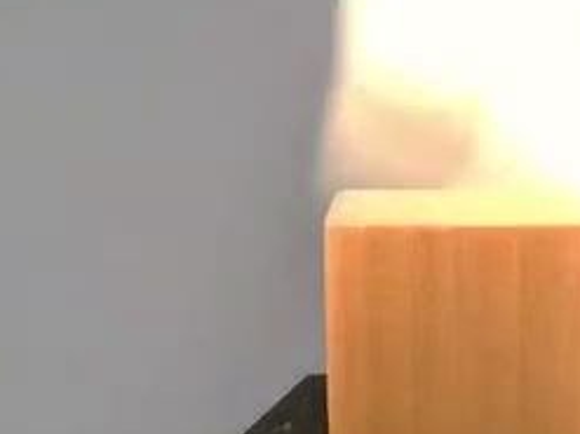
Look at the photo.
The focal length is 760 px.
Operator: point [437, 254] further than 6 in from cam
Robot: nope
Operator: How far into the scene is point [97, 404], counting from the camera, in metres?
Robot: 0.184 m
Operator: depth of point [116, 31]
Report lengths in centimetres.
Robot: 22.5 cm
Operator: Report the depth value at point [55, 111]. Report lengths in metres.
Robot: 0.212 m
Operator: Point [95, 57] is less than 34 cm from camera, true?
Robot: yep
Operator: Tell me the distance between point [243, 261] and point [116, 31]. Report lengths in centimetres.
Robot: 7.6 cm
